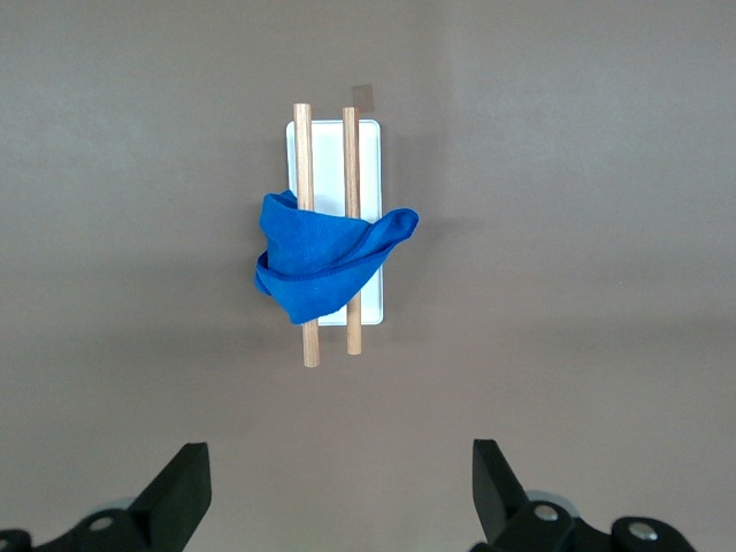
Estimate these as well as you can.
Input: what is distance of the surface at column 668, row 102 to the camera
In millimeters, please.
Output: 509 millimeters.
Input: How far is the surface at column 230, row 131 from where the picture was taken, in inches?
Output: 20.1 inches.
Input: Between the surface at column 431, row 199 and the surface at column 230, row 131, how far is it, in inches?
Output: 9.7 inches.
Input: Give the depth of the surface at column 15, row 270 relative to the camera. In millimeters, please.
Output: 540 millimeters.
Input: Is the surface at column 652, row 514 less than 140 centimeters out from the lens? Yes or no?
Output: Yes.
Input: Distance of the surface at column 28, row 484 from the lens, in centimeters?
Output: 59.9 centimeters.
